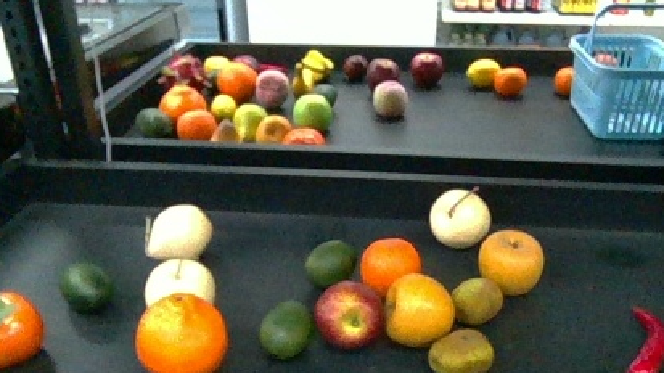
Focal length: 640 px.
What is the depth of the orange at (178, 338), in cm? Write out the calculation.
Real size ≈ 9.6 cm
Edge pixels: (140, 319), (222, 360)
Apparent size = sqrt((222 - 140)^2 + (360 - 319)^2) = 92 px
Distance from the camera = focal length * real size / apparent size = 640 * 9.6 / 92 = 66.8 cm
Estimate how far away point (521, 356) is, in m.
0.75
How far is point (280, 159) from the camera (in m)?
1.16
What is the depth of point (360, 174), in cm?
103.8
